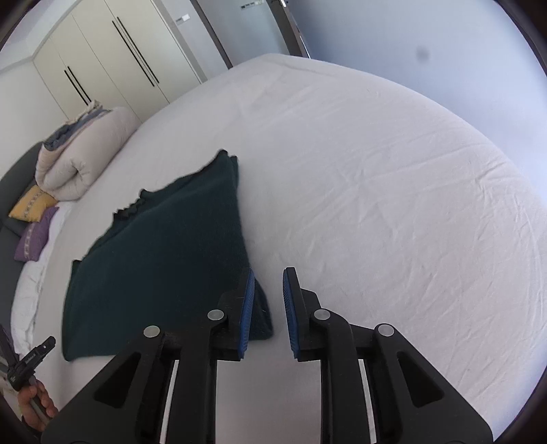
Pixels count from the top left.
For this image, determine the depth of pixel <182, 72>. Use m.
About 1.751 meters from the camera.
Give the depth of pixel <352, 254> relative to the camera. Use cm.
Maybe 16.0 centimeters.
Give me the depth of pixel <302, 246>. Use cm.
I'd say 18.5 centimeters.
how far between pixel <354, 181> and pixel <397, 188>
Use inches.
Looks like 1.8 inches.
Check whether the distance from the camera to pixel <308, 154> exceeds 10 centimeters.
Yes
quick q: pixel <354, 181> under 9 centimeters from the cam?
No
